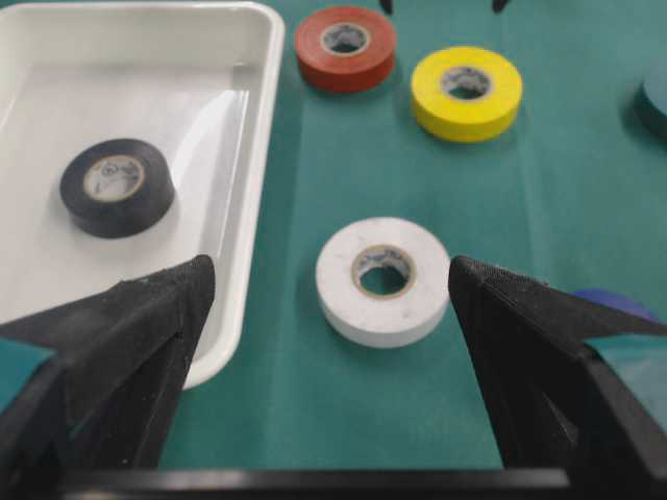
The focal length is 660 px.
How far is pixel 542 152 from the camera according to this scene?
43.8 centimetres

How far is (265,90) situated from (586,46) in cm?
24.7

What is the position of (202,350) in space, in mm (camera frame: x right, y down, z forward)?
(-67, 59, 368)

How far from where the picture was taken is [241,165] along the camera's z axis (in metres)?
0.438

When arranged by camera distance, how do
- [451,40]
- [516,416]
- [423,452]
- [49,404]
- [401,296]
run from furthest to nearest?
[451,40] → [401,296] → [423,452] → [516,416] → [49,404]

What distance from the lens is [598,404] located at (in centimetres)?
9.2

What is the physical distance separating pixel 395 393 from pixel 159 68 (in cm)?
30.4

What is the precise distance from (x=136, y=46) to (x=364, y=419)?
1.059 ft

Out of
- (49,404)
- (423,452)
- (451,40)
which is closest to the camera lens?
(49,404)

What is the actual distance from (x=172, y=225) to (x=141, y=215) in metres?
0.023

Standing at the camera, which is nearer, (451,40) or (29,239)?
(29,239)

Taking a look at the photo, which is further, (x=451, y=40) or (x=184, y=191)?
(x=451, y=40)

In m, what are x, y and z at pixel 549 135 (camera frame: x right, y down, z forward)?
(0.152, -0.074, 0.446)

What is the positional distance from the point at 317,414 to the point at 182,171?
7.51 inches

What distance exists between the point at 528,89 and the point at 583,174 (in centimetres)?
8.2

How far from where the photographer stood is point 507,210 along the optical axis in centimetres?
41.4

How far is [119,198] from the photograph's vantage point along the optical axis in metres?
0.403

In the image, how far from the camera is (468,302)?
0.150 m

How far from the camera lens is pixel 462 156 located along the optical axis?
0.440 metres

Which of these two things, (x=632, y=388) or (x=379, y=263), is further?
(x=379, y=263)

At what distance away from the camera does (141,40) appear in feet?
1.597

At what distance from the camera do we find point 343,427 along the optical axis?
34.3 centimetres

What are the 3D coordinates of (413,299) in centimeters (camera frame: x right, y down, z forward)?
(4.8, 3.0, 36.1)
